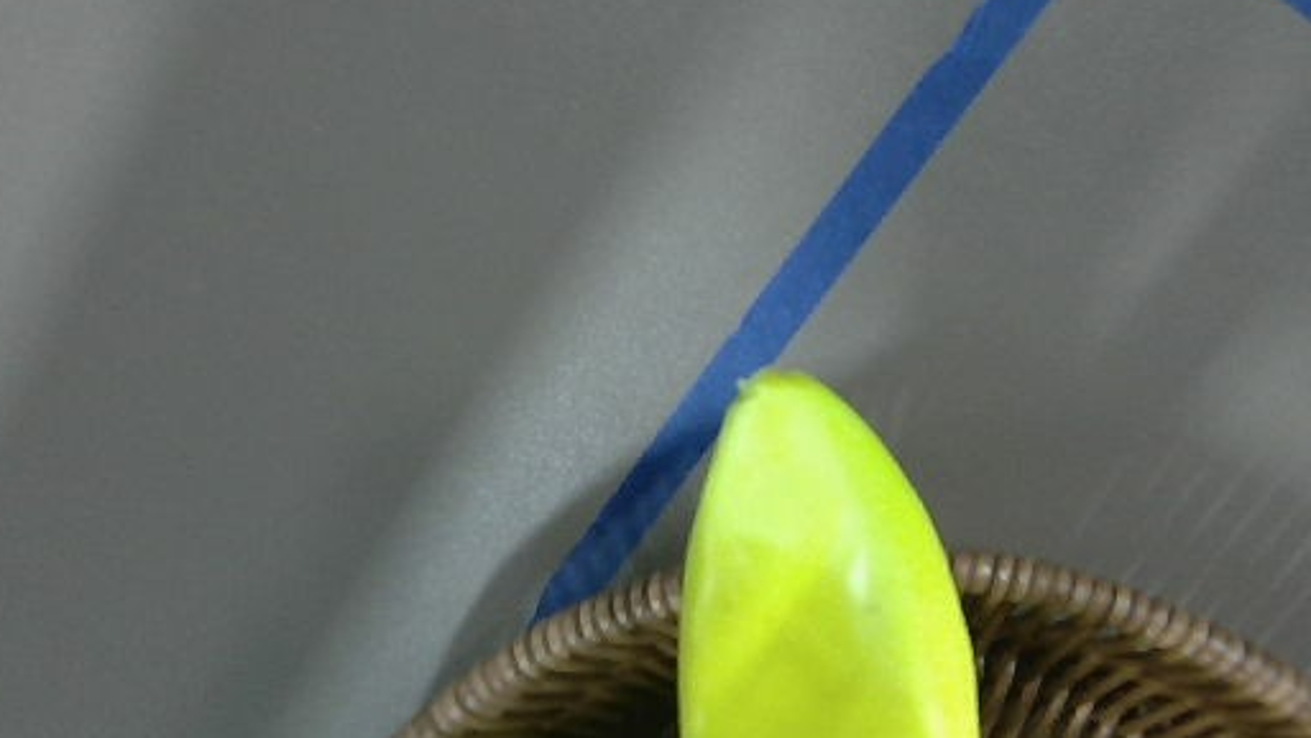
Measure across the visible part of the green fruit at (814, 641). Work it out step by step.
True size ≈ 3.8 cm
Edges: (680, 649), (968, 634)
Size in pixels = √((968 - 680)² + (649 - 634)²) = 288 px
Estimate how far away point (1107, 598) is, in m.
0.190
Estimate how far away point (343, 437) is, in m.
0.239
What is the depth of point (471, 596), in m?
0.246
